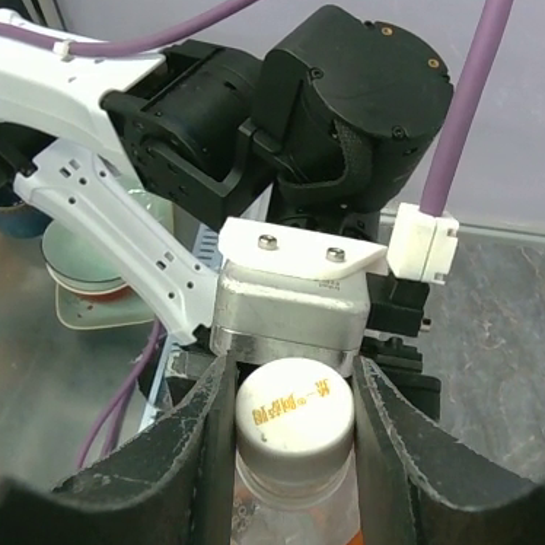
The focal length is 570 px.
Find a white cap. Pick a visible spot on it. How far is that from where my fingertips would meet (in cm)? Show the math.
Where the fingertips would meet: pixel (297, 373), depth ≈ 14.9 cm
White cap: pixel (296, 416), depth ≈ 13.2 cm
Ahead = object depth - fingertip depth = 13.2 - 14.9 = -1.7 cm
Right of the fingertips ≈ 0.0 cm
Down from the fingertips ≈ 0.7 cm
Distance = √(ahead² + right² + down²) = √((-1.7)² + 0.0² + 0.7²) = 1.8 cm
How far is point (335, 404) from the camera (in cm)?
13.5
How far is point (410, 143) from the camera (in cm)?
20.9
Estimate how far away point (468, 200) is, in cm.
78.6
